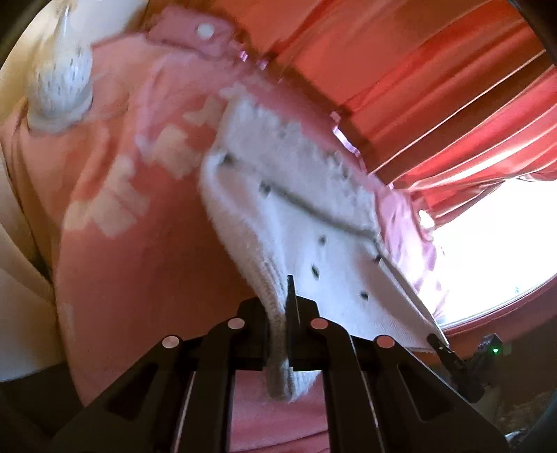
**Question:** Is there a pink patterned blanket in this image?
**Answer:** Yep

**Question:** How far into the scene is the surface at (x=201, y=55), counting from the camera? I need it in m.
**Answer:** 0.401 m

